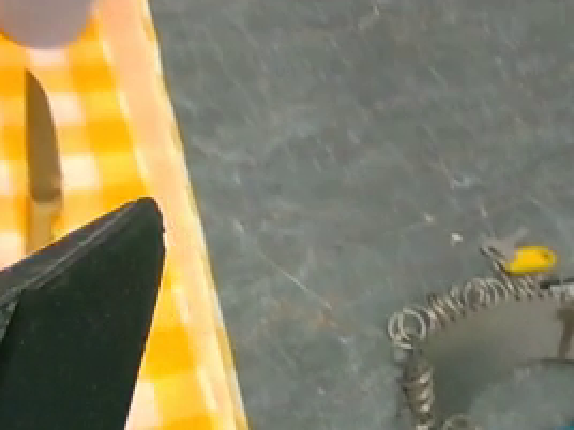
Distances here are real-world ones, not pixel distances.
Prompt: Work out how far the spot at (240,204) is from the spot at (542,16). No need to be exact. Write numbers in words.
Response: forty-three centimetres

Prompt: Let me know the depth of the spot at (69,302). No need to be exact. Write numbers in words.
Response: eleven centimetres

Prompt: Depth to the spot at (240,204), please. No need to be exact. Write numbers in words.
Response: fifty-seven centimetres

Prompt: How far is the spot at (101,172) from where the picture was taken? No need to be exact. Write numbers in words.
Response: fifty-five centimetres

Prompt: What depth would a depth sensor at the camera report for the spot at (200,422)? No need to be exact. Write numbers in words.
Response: forty-seven centimetres

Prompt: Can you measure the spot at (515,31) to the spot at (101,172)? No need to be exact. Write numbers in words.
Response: forty-four centimetres

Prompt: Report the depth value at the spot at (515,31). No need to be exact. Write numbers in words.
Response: seventy-nine centimetres

